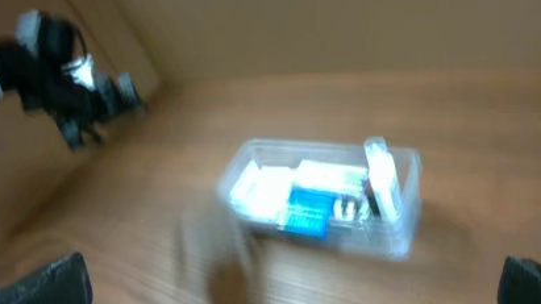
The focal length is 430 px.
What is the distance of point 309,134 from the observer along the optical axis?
88.2cm

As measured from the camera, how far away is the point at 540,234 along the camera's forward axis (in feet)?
1.790

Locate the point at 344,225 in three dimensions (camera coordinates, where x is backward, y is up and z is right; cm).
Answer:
(-62.5, -10.6, 10.9)

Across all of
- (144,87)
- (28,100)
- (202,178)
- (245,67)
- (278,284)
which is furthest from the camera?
(144,87)

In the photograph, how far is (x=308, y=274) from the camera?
2.112 ft

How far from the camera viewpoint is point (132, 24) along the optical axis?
1207mm

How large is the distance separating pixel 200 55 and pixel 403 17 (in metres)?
0.584

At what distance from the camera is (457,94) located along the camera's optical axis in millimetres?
800

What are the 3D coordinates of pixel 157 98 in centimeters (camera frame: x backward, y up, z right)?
(-127.4, 16.0, -32.8)

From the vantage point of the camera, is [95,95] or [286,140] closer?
[95,95]

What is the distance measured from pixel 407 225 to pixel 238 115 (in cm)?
54.6

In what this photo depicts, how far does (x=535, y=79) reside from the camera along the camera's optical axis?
74.8cm

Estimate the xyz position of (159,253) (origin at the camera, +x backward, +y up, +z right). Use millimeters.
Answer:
(-798, -179, -195)

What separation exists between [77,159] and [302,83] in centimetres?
62.7

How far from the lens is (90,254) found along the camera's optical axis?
86.9 cm

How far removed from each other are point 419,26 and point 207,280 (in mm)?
615

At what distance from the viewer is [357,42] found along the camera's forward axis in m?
0.916

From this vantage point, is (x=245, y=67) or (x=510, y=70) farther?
(x=245, y=67)

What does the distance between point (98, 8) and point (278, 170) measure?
2.444 ft

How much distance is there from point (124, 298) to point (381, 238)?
44.0 cm

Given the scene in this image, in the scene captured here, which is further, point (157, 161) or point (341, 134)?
point (157, 161)

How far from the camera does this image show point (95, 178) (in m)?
1.071

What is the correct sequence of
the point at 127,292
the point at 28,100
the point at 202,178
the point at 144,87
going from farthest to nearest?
the point at 144,87, the point at 202,178, the point at 127,292, the point at 28,100
